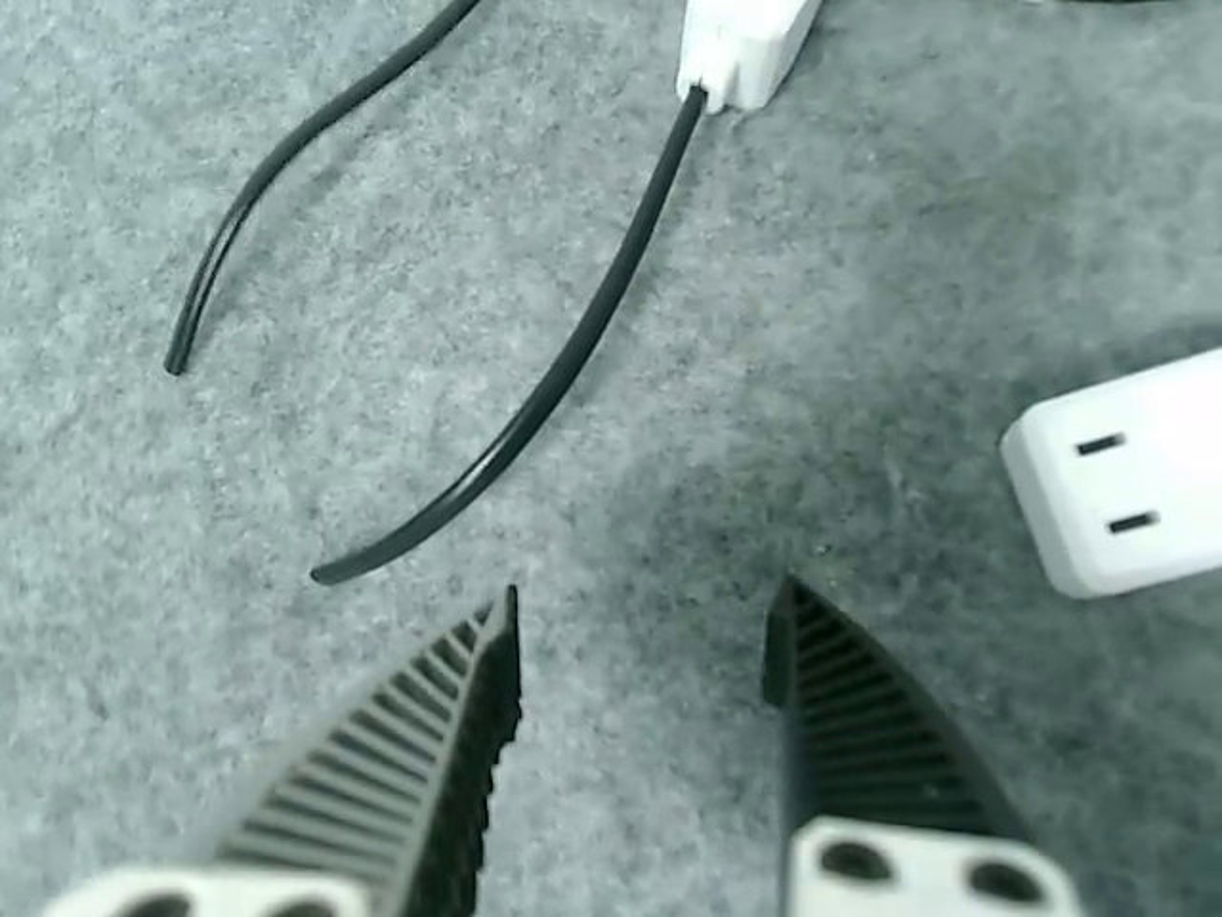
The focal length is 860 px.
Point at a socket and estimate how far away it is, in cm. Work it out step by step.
Pixel: (1129, 493)
Opposite edges: (1105, 383), (1164, 581)
Size in pixels = √((1164 - 1105)² + (581 - 383)²) = 207 px
Real size ≈ 3.0 cm
Depth = focal length × real size / size in pixels = 860 × 3.0 / 207 = 12.5 cm
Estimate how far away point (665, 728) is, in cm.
15.0
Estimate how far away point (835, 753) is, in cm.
8.5
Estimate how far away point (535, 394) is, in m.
0.16
